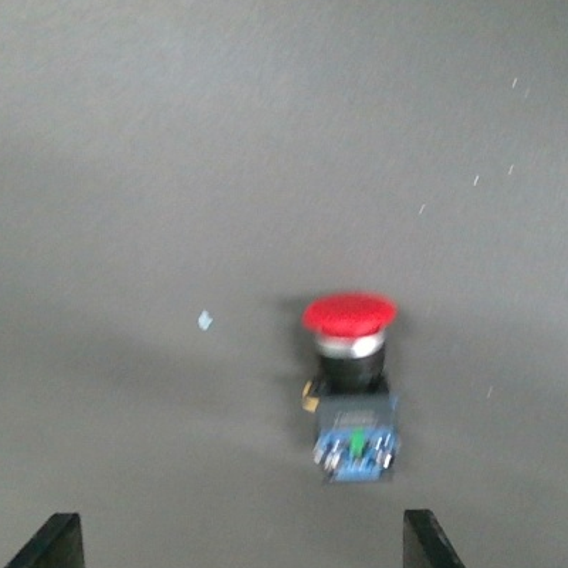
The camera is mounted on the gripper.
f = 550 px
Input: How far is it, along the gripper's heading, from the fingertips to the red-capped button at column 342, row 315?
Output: 6.7 centimetres
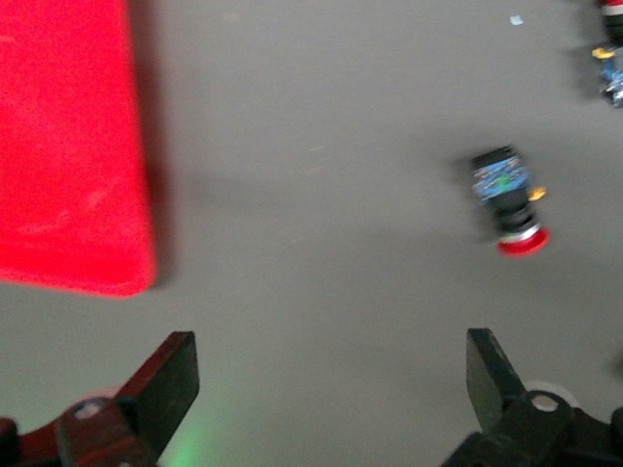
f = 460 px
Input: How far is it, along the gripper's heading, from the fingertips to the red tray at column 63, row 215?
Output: 26.7 centimetres
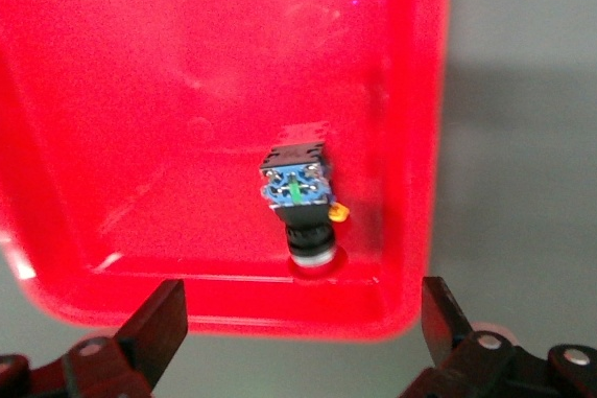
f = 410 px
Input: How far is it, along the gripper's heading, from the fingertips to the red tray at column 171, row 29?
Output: 6.3 centimetres
